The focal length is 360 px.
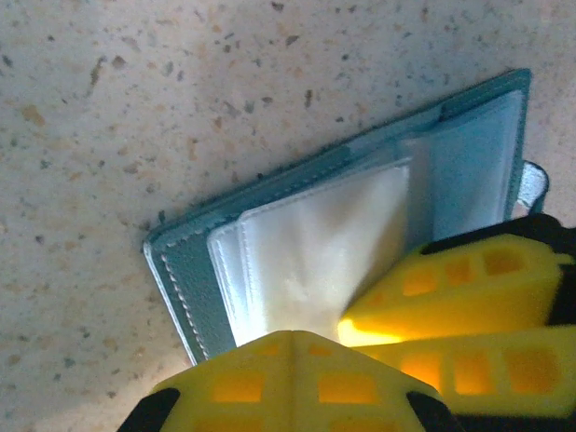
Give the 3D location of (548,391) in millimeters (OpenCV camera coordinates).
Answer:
(51, 35, 71)

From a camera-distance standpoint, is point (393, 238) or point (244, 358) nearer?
point (244, 358)

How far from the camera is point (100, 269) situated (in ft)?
0.247

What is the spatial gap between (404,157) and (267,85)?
50 millimetres

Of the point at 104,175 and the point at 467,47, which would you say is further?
the point at 467,47

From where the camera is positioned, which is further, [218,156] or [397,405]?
[218,156]

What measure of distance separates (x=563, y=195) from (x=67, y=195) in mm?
273

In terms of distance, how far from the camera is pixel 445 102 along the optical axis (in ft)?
0.405

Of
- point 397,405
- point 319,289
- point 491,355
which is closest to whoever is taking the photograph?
point 397,405

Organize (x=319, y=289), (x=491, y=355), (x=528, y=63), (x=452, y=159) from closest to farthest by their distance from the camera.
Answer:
(x=491, y=355)
(x=319, y=289)
(x=452, y=159)
(x=528, y=63)

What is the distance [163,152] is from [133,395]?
6.2 centimetres

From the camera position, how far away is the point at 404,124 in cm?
11.4

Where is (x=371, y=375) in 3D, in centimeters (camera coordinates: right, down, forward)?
(1.6, 3.1, 6.9)

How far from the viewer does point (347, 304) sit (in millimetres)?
115

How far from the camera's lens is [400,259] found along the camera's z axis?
0.124m

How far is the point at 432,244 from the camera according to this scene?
12.1 cm

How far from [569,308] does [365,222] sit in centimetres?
5.7

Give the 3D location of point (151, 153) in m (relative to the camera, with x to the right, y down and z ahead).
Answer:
(-0.028, -0.013, 0.074)

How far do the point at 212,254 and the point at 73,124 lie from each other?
0.130 ft

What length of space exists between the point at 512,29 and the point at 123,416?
179 millimetres

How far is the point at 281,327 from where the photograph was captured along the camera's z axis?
4.12 inches

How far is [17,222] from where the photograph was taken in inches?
2.52

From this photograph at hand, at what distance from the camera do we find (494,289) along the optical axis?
95mm
